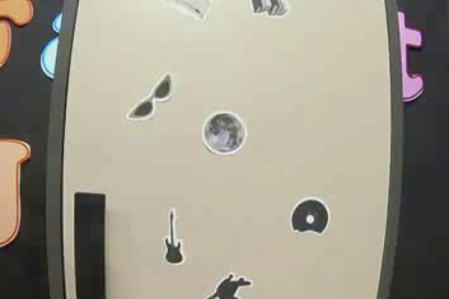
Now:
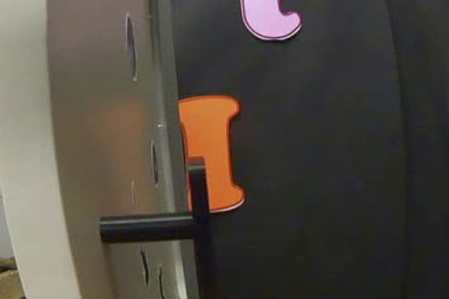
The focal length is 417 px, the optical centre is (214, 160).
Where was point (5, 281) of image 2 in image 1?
out of view
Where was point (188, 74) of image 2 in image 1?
hidden
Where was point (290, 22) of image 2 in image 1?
[415, 84]
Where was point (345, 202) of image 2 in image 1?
[442, 253]
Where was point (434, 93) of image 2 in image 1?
out of view
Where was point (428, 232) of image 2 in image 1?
out of view
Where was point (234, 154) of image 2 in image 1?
hidden
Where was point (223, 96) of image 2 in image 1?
hidden
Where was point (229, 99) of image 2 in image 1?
hidden
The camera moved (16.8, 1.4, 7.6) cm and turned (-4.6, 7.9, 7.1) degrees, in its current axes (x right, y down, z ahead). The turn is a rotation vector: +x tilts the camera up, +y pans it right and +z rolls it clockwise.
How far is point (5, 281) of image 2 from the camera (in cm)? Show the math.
Same point in image 1: out of view, so can't triangulate
Depth by eye ≈ 45.6 cm
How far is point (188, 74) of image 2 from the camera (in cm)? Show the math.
Same point in image 1: hidden, so can't triangulate
Depth by eye ≈ 93.6 cm
